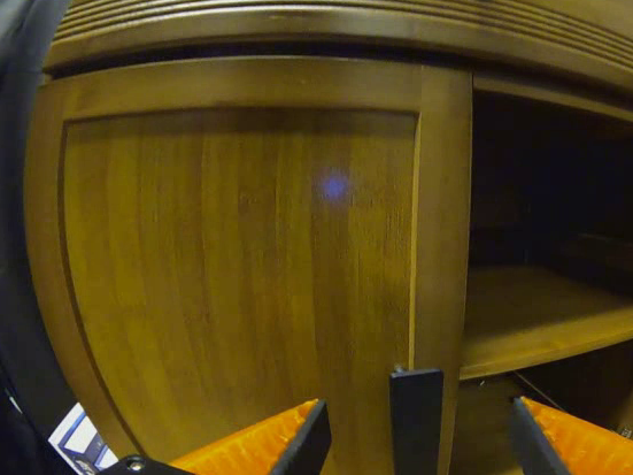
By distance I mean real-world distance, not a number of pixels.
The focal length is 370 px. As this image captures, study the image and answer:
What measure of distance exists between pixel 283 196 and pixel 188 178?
53 mm

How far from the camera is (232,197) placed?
0.628 feet

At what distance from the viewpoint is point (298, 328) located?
20.9 cm

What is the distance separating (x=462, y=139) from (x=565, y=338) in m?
0.19

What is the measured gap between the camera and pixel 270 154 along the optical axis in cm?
18.7

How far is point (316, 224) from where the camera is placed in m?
0.20

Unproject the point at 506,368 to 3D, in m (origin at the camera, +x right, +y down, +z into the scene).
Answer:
(0.124, 0.105, 0.212)

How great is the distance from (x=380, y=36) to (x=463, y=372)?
9.43 inches

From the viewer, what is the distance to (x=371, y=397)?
0.725 feet

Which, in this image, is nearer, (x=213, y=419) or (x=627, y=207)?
(x=213, y=419)

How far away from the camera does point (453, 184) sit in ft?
0.63

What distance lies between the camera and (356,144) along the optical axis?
0.19 m

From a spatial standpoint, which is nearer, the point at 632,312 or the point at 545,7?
the point at 545,7

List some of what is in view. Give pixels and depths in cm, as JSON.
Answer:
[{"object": "wooden shelf", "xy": [548, 318], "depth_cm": 27.3}, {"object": "brown wooden double-door shoe cabinet", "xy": [376, 24], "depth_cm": 16.9}, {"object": "dark upright bar handle", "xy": [416, 433], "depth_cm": 21.9}]

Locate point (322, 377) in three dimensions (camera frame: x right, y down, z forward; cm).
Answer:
(-0.1, 9.9, 21.6)

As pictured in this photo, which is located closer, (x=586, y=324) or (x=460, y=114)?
(x=460, y=114)

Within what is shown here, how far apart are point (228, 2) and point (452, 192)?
18.2cm

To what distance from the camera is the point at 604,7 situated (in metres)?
0.16
